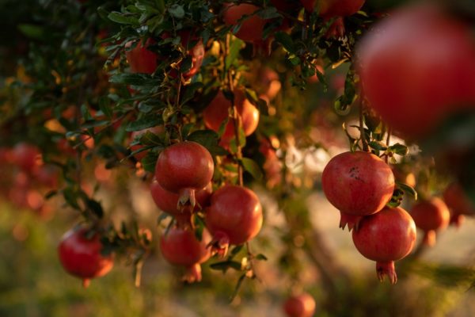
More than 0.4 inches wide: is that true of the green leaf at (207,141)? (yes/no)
Yes.
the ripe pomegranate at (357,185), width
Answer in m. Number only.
0.091
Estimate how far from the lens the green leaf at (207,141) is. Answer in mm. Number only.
1025
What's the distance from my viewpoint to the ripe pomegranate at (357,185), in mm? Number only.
907
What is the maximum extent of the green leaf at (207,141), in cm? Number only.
5.6
